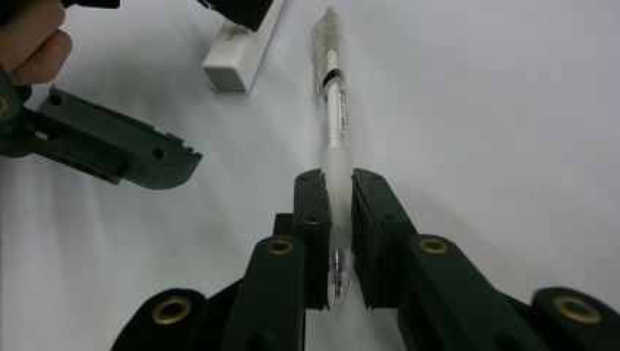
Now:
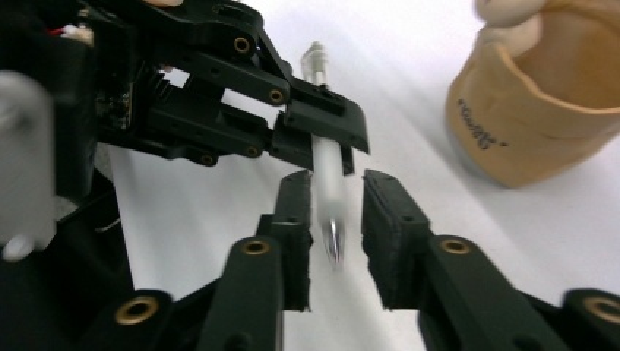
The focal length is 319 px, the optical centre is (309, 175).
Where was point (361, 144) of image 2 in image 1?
moved
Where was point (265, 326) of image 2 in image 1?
on the gripper
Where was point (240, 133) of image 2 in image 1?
moved
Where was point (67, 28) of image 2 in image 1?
out of view
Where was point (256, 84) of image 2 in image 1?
moved
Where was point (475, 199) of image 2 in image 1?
out of view
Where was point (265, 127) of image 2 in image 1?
moved
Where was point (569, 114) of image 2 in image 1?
out of view
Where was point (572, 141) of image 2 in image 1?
out of view
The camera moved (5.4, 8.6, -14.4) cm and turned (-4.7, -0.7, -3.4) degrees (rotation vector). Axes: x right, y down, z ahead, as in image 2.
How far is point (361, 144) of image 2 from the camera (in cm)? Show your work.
Same point in image 1: it moved, so can't triangulate
Depth ~ 13.3 cm
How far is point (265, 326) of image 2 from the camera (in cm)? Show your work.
Same point in image 1: it moves with the camera, so can't triangulate
Depth ~ 4.9 cm
